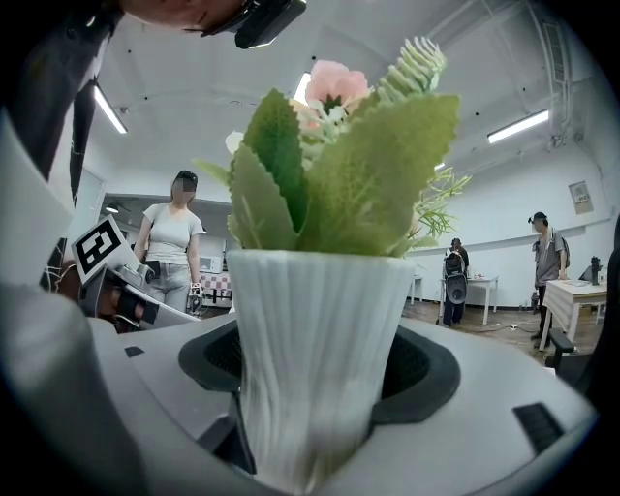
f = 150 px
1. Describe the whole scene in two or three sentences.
A fisheye view shows a plant with broad green leaves and a pink flower in a pale ribbed pot, close to the camera and between the dark jaws of a gripper. Behind it is a bright room with white walls, ceiling lights and some tables. Several people are standing in the background, and a black-and-white square marker is visible on the left.
2. Depth of the white ribbed vase seen at 315,321 from the viewer in metres?
about 0.06 metres
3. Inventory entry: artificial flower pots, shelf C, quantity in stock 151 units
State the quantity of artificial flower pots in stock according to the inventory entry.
151 units
4. How far does the spot at 222,281 sit from the white ribbed vase seen at 315,321 in metres?
about 2.10 metres
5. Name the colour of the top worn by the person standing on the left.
White
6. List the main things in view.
Potted plant, gripper, people, tables, ceiling lights, square marker
